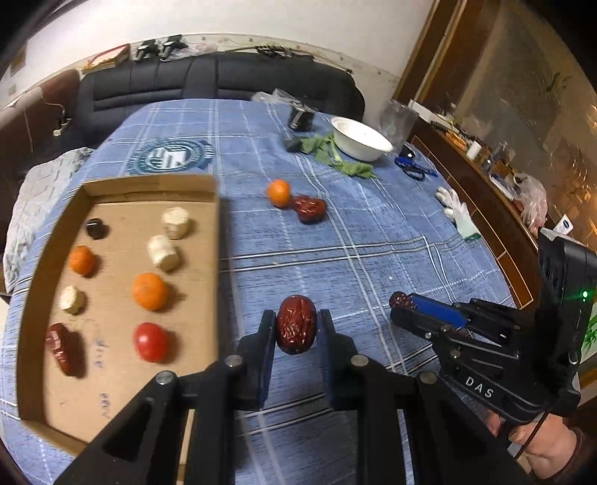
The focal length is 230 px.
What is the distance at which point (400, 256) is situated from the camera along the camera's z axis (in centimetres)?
30.0

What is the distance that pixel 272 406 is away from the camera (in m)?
0.156

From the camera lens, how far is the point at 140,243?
206 millimetres

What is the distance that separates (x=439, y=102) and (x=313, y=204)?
1207 millimetres

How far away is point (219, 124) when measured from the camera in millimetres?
412

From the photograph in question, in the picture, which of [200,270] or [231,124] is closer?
[200,270]

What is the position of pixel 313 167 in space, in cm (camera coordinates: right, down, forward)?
(3.3, -15.2, 36.6)

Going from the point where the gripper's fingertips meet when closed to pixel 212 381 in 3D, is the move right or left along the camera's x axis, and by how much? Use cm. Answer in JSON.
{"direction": "left", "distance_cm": 2.7}

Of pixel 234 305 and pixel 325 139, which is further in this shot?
pixel 325 139

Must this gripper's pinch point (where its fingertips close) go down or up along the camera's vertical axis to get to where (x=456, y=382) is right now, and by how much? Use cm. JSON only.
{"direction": "down", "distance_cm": 3.8}

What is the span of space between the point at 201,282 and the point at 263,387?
15.7 centimetres

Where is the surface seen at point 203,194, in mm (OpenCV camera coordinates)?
(-111, -77, 258)

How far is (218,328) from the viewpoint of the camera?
0.608ft

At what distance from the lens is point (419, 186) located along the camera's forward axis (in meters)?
0.468

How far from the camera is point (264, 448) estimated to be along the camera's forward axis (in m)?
0.131

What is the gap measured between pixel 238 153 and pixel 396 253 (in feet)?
0.974

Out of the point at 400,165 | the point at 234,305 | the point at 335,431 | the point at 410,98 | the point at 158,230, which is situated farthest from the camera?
the point at 410,98

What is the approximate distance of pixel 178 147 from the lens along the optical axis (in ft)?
1.082

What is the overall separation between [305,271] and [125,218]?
22.5 centimetres

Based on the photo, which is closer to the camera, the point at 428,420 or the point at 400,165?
the point at 428,420

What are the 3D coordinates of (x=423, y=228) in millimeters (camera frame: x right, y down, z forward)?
(230, -52, 361)

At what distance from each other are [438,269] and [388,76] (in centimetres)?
156.4

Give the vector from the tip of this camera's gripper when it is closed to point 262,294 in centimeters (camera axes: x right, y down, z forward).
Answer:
(-3.0, 0.0, 8.6)

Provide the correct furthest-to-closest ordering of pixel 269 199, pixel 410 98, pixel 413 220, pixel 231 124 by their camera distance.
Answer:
pixel 410 98
pixel 231 124
pixel 413 220
pixel 269 199

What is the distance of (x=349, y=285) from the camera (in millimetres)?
249

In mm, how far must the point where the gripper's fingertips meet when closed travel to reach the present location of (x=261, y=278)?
103

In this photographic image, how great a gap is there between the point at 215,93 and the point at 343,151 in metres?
0.945
